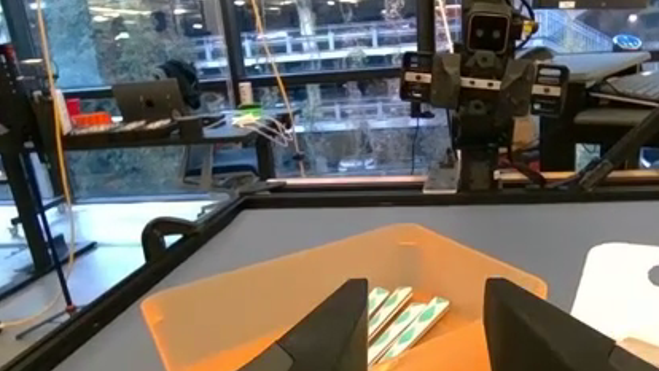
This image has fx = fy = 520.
### Tell me the distance between pixel x=540, y=360 and pixel x=93, y=222. (Unit: feet)
Roughly 13.2 ft.

### Pixel x=212, y=82 — depth in feet?
Roughly 12.2 ft.

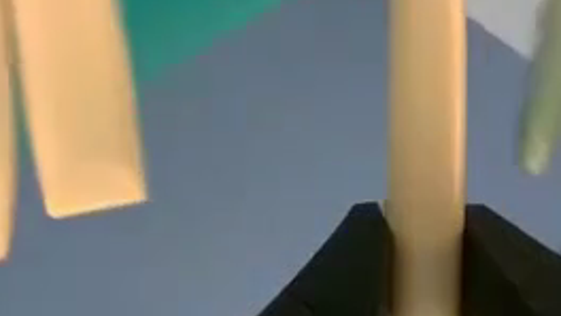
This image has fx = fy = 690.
### Tell me the distance between pixel x=230, y=62 and pixel x=409, y=272. (Unit: feet)
Roughly 0.5 ft.

### Pixel x=230, y=62 — depth in feet?
Roughly 0.7 ft.

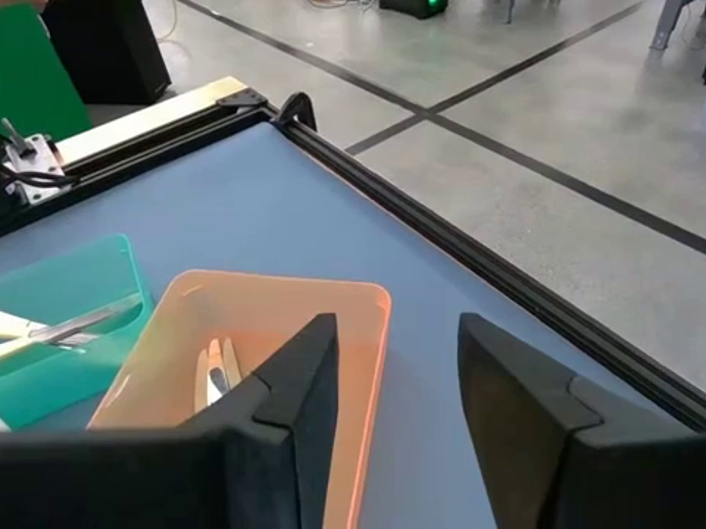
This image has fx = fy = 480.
### Tell me the distance between pixel x=103, y=162 and pixel x=325, y=115. (Unit: feet)
Roughly 6.0 ft.

### Pixel x=667, y=108 — depth in feet?
Roughly 7.0 ft.

